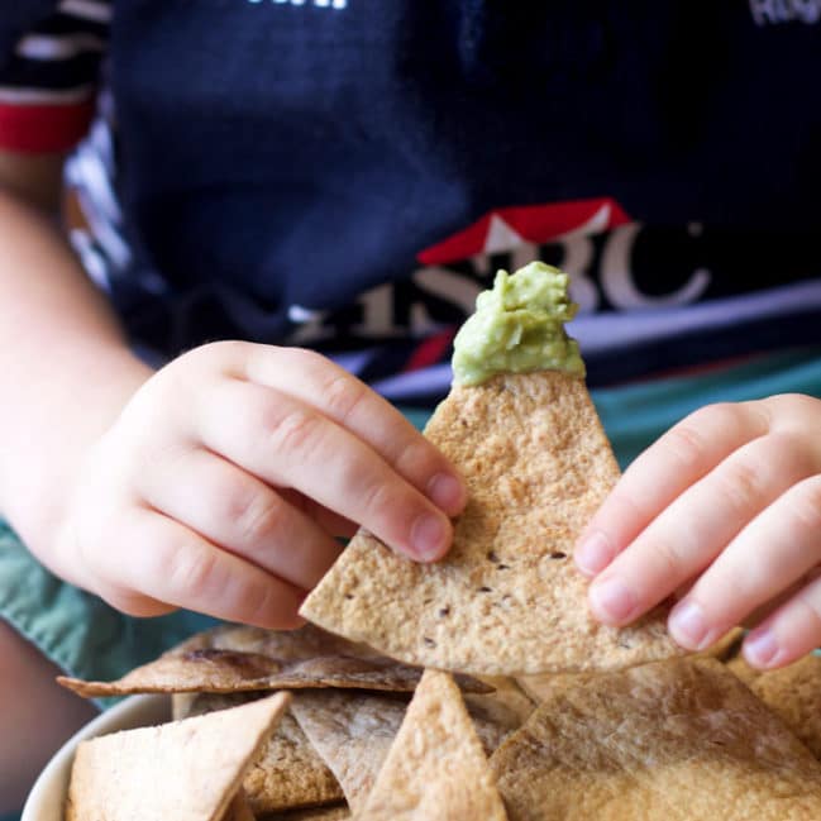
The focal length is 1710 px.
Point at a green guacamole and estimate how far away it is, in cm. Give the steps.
Position in the image: (519, 328)
Edges: (453, 376), (566, 292)
Span in pixels = √((566 − 453)² + (376 − 292)²) = 141 px
Real span ≈ 3.0 cm
Distance = focal length × real span / span in pixels = 1710 × 3.0 / 141 = 36.4 cm
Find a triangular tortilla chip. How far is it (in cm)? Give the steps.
Position in the image: (262, 667)
Edges: (61, 678), (486, 686)
Span in pixels = √((486 − 61)² + (686 − 678)²) = 425 px
Real span ≈ 9.8 cm
Distance = focal length × real span / span in pixels = 1710 × 9.8 / 425 = 39.4 cm
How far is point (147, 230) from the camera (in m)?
0.58
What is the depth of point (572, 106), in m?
0.50
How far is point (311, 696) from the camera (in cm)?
38.9
